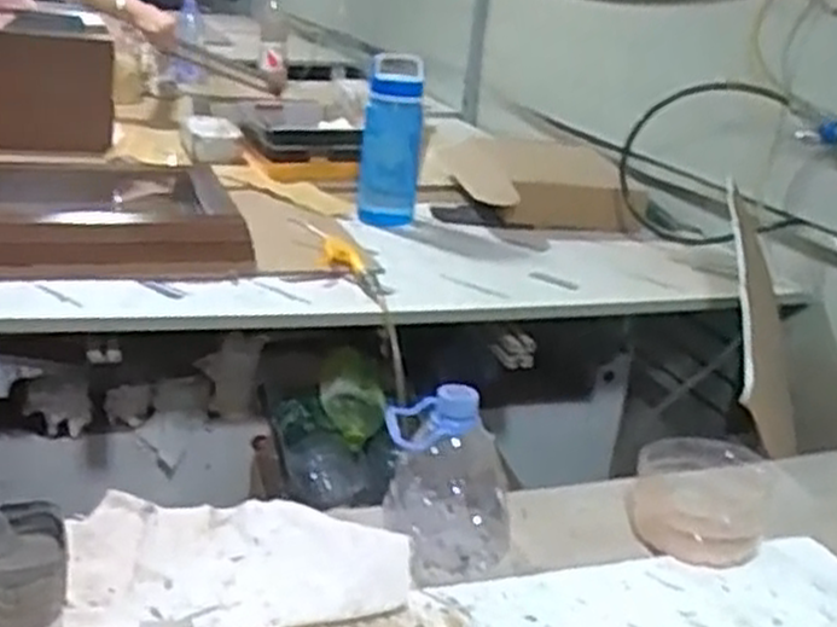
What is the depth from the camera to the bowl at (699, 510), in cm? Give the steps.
Edges: (627, 502), (768, 502)
Actual size across the view ≈ 11.6 cm
Size in pixels = 768 - 627 = 141 px
Focal length ≈ 960 px
Distance = focal length · actual size / size in pixels = 960 · 11.6 / 141 = 79.0 cm
